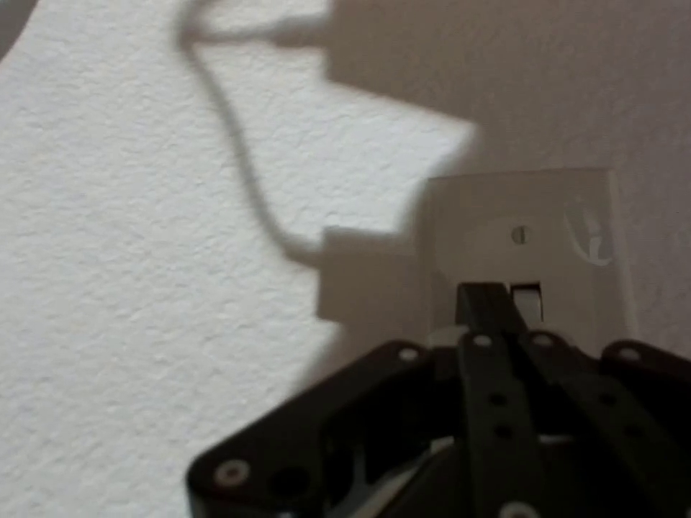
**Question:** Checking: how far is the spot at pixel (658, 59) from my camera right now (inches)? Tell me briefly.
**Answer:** Close to 7.9 inches.

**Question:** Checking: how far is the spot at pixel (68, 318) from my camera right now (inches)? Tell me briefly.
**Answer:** Close to 8.9 inches.

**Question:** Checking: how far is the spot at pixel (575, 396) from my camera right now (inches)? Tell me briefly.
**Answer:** Close to 3.8 inches.

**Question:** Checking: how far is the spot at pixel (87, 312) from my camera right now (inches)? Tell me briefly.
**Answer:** Close to 8.9 inches.

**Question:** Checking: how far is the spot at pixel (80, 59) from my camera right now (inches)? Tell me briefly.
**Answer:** Close to 11.5 inches.

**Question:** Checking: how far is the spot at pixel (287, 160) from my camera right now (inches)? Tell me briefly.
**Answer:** Close to 9.0 inches.

